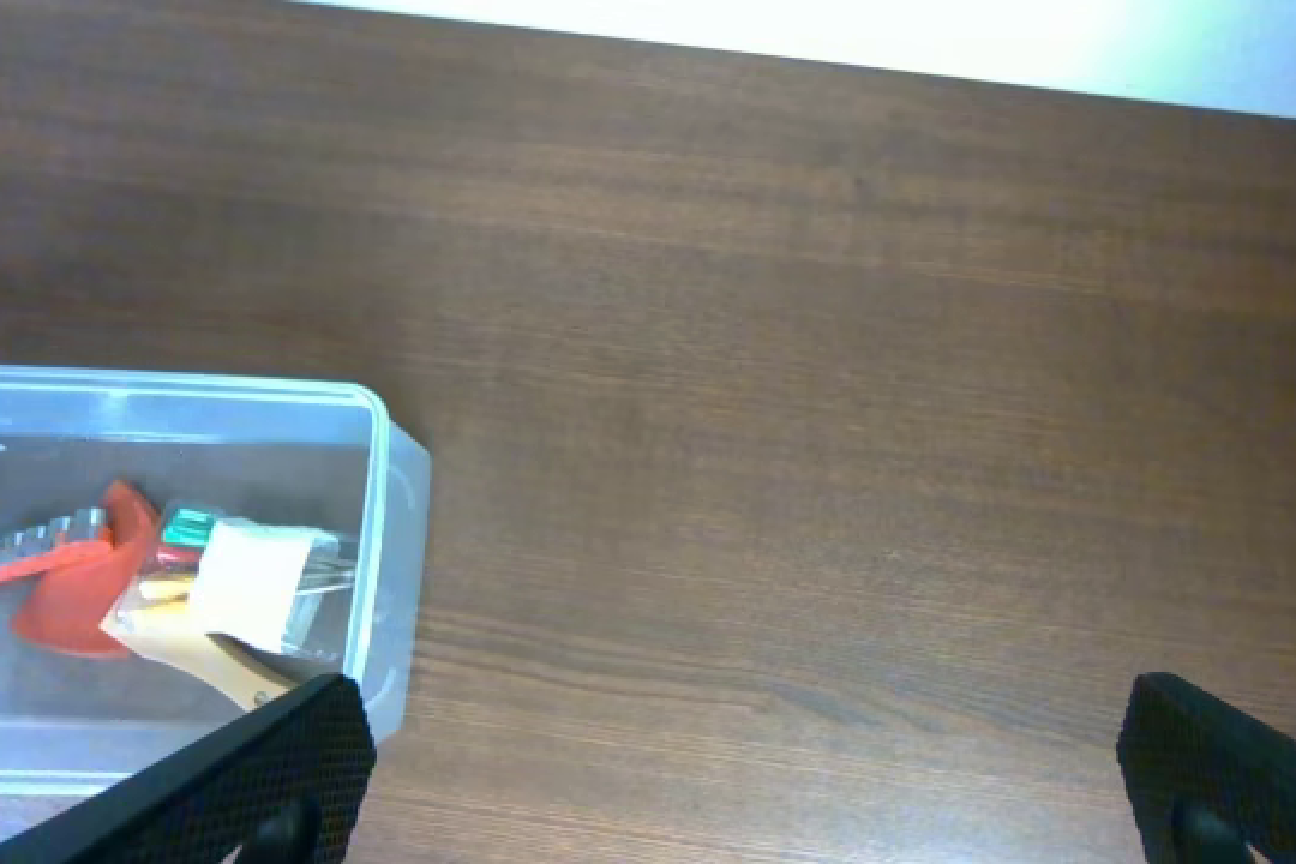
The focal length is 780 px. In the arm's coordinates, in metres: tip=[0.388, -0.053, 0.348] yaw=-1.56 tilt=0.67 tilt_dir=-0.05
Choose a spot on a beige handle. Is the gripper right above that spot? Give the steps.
Beige handle: pixel (157, 634)
Going straight down, the gripper lands at: (706, 642)
Offset right in the picture ~ -0.293 m
Offset up in the picture ~ 0.003 m
Picture right, in the arm's axes = (cos(yaw), sin(yaw)) = (cos(-1.56), sin(-1.56)) = (0.011, -1.000)
Picture up, in the arm's axes = (-sin(yaw), cos(yaw)) = (1.000, 0.011)
Move = offset right * picture right + offset up * picture up = -0.293 * (0.011, -1.000) + 0.003 * (1.000, 0.011) = (0.000, 0.293) m
Goal = tip + move = (0.388, -0.053) + (0.000, 0.293) = (0.388, 0.240) m
Length of the move = sqrt(0.000**2 + 0.293**2) = 0.293 m
Lined up (within 0.02 m)? 0.293 >= 0.02, so no
